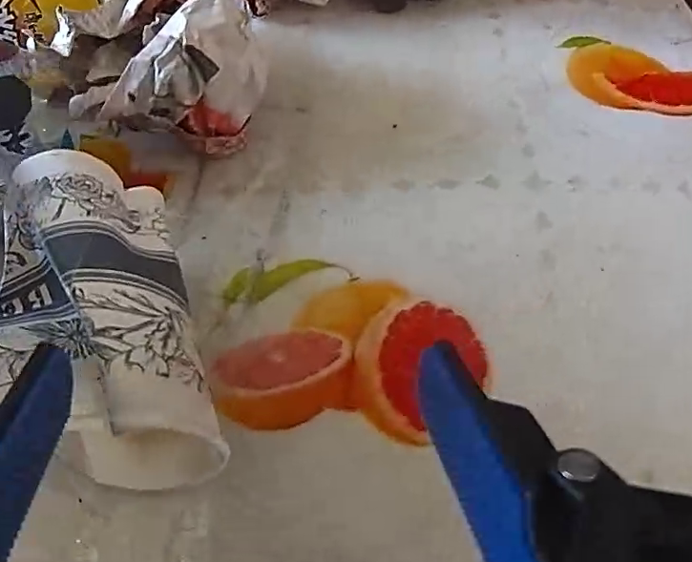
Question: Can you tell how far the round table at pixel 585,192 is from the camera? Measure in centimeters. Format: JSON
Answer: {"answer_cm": 19.0}

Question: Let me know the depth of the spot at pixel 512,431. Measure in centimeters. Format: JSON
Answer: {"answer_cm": 9.1}

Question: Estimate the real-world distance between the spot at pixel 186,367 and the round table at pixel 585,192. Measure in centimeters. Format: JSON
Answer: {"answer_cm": 14.2}

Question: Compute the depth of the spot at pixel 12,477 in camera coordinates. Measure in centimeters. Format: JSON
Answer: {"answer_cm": 7.8}

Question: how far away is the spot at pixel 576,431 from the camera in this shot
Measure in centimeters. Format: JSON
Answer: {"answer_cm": 14.6}

